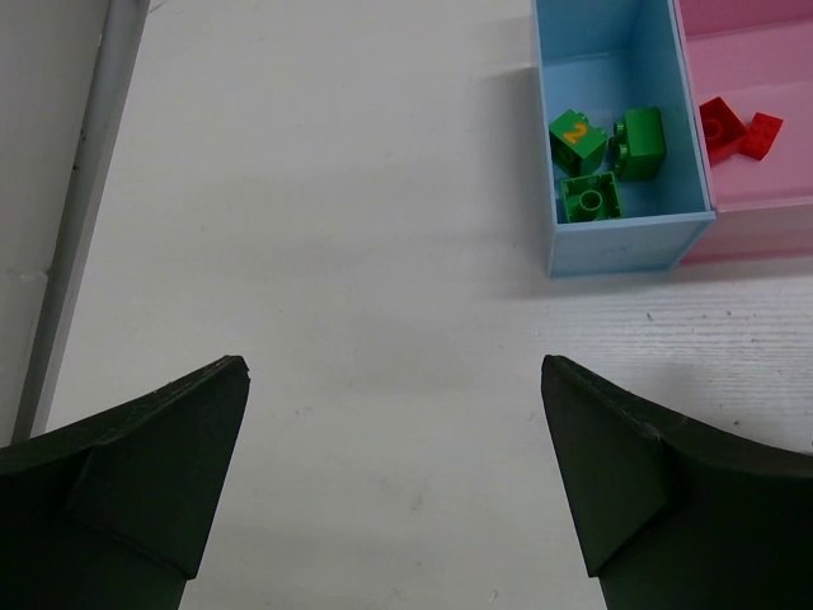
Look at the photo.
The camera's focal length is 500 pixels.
Operator: To have a horizontal scan of the image reach the small red lego at pixel x=764, y=130 only after the green brick at pixel x=577, y=142, should it begin at the left or right edge?
Robot: left
Operator: Looking at the front of a transparency of this image, is the green brick at pixel x=577, y=142 on the left or right of the small red lego at pixel x=764, y=130?
Robot: left
Operator: Which side, left or right, should the arm veer to deliberately nudge the wide pink bin at pixel x=750, y=47?
Robot: right
